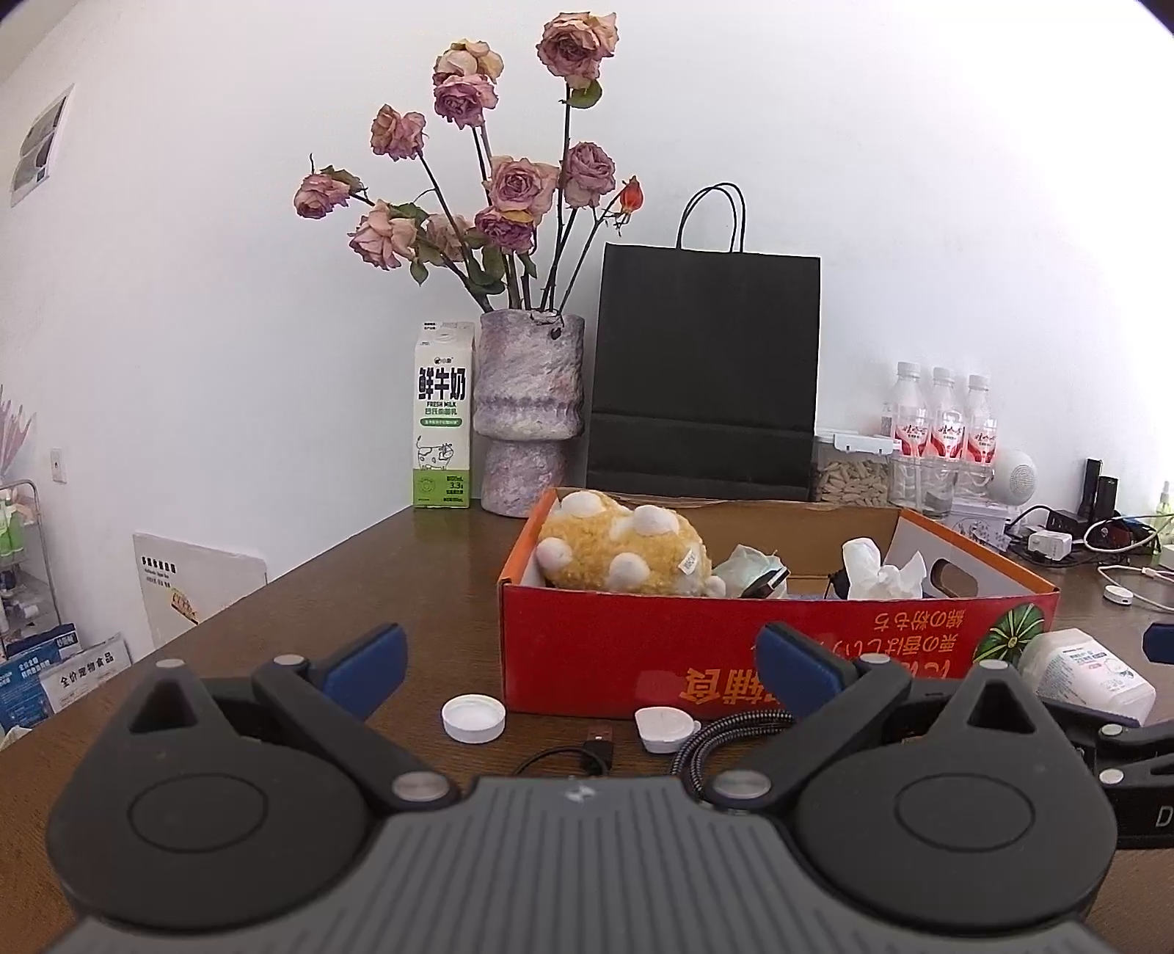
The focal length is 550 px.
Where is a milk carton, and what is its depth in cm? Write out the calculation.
Location: (442, 422)
Endpoints: (413, 413), (471, 415)
Span in the image = √((471 - 413)² + (415 - 413)²) = 58 px
True span ≈ 7.2 cm
Depth = focal length · true span / span in the image = 550 · 7.2 / 58 = 68.3 cm
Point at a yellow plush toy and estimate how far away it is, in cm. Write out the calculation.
Location: (593, 544)
Endpoints: (539, 536), (704, 548)
Span in the image = √((704 - 539)² + (548 - 536)²) = 165 px
True span ≈ 9.3 cm
Depth = focal length · true span / span in the image = 550 · 9.3 / 165 = 31.0 cm
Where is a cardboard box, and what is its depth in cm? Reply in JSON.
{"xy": [577, 654], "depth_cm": 24.6}
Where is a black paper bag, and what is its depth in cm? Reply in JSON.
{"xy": [706, 343], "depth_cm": 58.0}
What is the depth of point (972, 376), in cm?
60.9
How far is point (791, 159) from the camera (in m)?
0.61
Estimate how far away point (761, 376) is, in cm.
57.3
